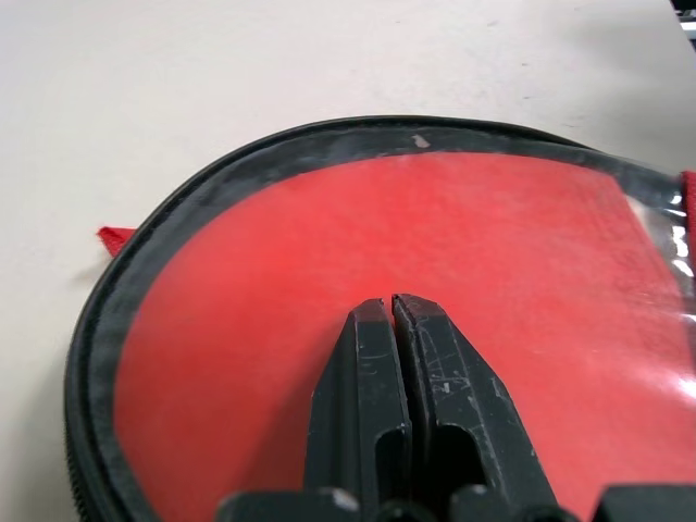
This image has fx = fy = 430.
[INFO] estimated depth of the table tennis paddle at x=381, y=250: 12.1 centimeters
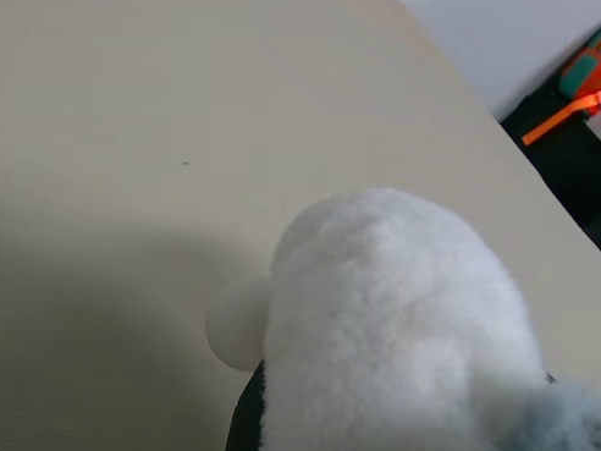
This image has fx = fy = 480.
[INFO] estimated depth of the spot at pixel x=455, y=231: 9.9 centimeters
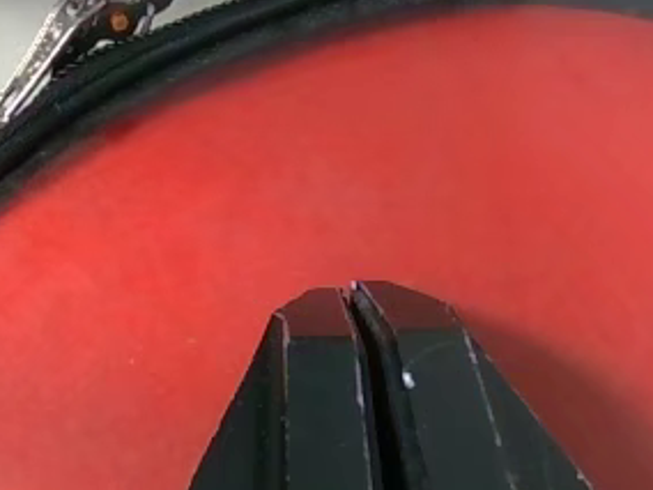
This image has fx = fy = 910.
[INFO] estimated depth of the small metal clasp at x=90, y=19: 12.6 centimeters
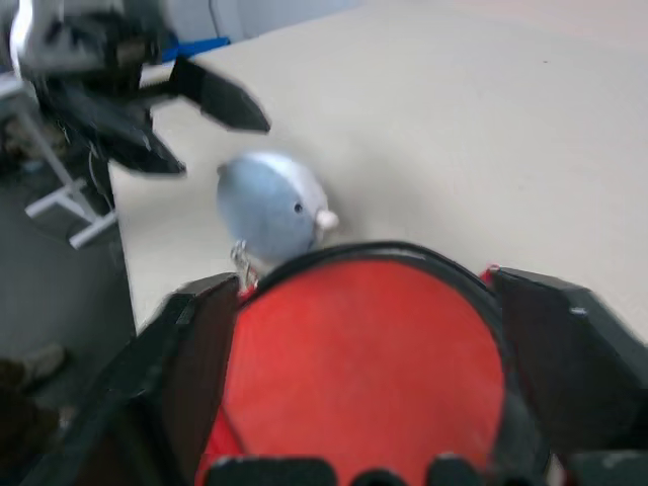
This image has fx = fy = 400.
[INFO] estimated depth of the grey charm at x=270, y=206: 24.7 centimeters
